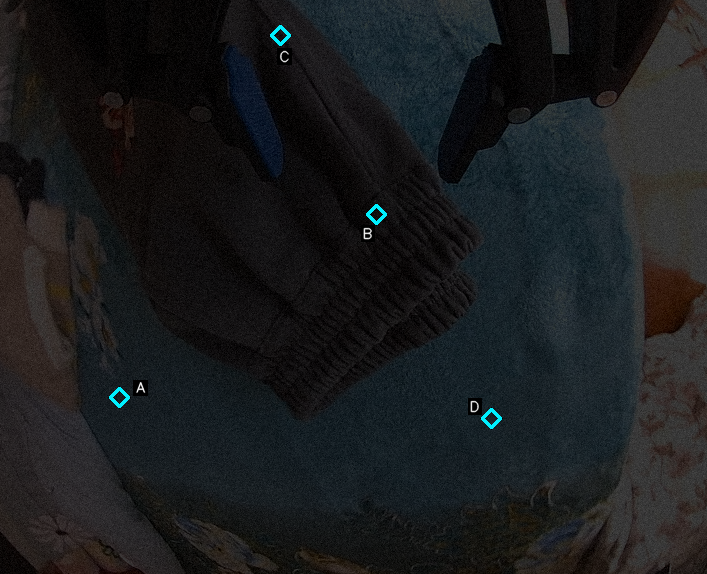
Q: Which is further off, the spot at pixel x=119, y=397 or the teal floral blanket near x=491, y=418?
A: spot at pixel x=119, y=397
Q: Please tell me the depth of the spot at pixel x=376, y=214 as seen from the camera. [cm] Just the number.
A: 13.4
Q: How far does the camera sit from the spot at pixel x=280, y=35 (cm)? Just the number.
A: 10.9
